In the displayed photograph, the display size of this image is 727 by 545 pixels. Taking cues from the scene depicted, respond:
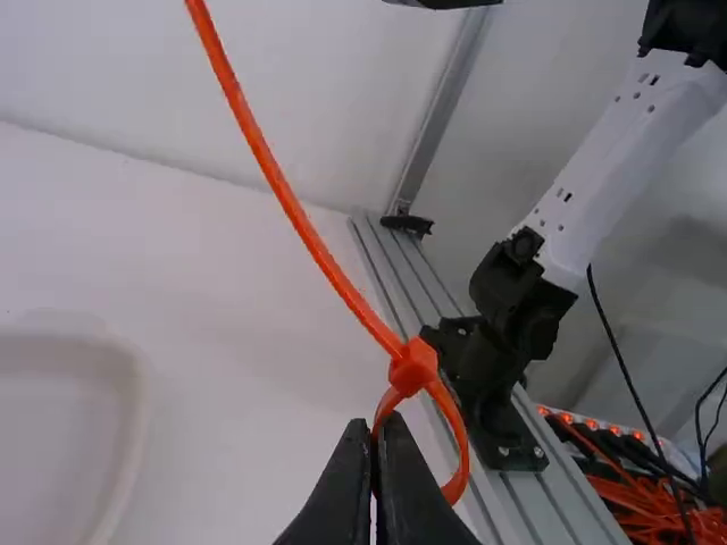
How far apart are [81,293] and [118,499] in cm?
26.5

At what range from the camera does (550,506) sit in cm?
39.4

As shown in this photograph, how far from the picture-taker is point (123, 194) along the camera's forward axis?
2.151ft

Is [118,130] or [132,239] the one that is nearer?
[132,239]

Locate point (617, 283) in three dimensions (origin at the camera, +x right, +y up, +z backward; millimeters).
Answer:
(596, -16, -1077)

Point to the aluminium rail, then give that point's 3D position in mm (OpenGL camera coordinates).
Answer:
(420, 308), at (66, -44, -621)

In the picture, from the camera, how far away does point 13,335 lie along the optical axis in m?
0.325

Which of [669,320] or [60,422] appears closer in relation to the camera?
[60,422]

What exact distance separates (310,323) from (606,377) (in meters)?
1.032

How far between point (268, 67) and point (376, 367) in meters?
0.563

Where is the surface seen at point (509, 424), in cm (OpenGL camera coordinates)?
(13.8, -14.9, -44.7)

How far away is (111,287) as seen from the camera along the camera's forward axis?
0.467 metres

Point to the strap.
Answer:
(285,193)

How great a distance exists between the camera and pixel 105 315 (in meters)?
0.429

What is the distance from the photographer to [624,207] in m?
0.368

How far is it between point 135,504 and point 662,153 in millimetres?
464

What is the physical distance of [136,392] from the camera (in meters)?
0.333

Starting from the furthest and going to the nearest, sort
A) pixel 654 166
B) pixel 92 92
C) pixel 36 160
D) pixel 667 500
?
1. pixel 92 92
2. pixel 36 160
3. pixel 667 500
4. pixel 654 166

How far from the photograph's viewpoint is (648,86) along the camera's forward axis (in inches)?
13.52
